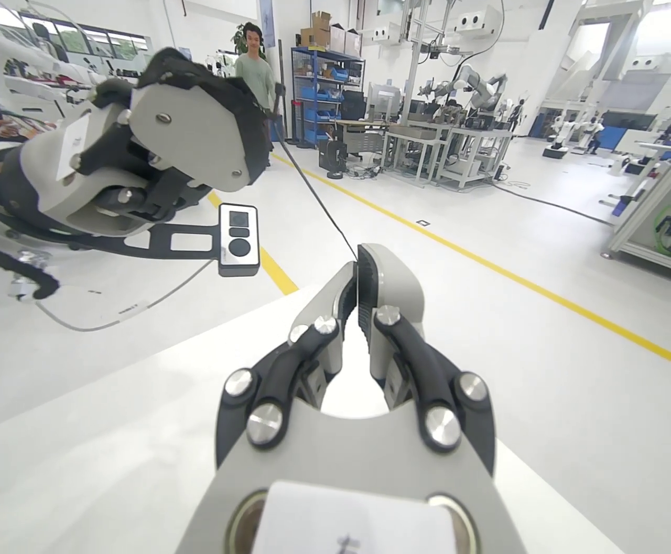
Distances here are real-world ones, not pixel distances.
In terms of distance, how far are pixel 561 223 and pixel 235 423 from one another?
3.86 metres

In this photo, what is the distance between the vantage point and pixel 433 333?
1.33m

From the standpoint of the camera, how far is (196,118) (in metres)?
0.11

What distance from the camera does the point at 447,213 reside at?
2.85 meters

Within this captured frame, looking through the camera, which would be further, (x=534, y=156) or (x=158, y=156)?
(x=534, y=156)

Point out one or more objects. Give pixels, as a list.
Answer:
- strap (315, 193)

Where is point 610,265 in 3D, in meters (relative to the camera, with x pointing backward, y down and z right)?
(-2.140, 0.055, 2.331)

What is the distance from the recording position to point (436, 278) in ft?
5.80

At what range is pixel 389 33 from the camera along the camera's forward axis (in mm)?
5028

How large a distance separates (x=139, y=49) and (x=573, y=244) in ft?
25.91

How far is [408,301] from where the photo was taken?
9.6 cm

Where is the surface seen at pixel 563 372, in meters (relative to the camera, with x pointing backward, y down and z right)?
(-1.214, 0.589, 1.078)

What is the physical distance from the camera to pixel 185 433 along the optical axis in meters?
0.31

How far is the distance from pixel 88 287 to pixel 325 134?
159.37 inches

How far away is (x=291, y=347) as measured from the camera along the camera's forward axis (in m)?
0.08

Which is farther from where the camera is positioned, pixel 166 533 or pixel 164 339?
pixel 164 339

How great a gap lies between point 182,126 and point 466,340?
4.915ft

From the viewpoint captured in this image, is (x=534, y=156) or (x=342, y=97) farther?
(x=534, y=156)
